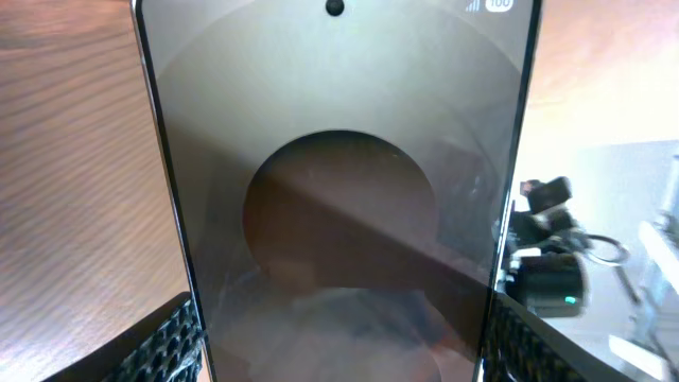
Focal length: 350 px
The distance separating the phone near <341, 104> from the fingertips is 5.7 cm.
